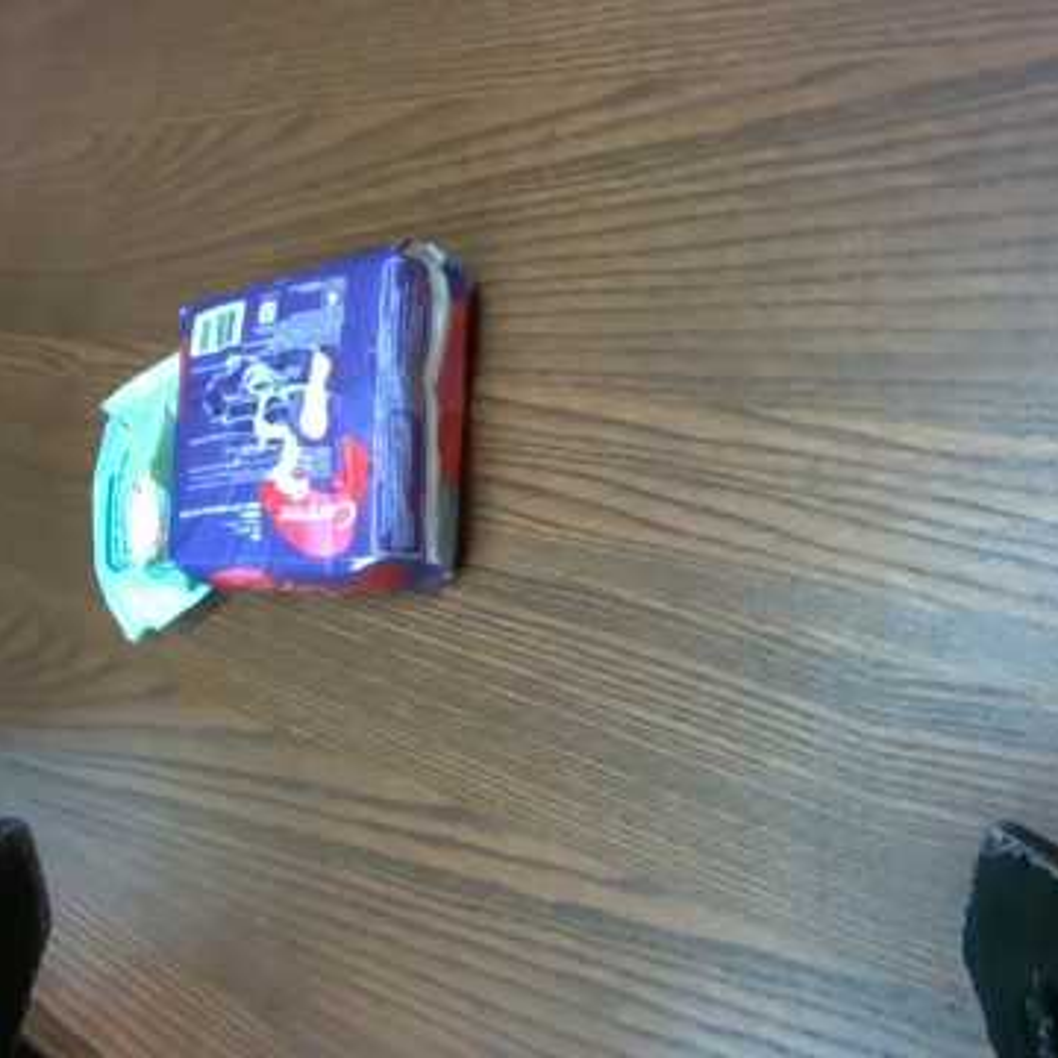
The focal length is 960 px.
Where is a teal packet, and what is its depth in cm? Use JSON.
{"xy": [151, 592], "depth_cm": 44.7}
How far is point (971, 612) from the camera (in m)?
0.278
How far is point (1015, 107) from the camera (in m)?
0.289
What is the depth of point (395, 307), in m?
0.346
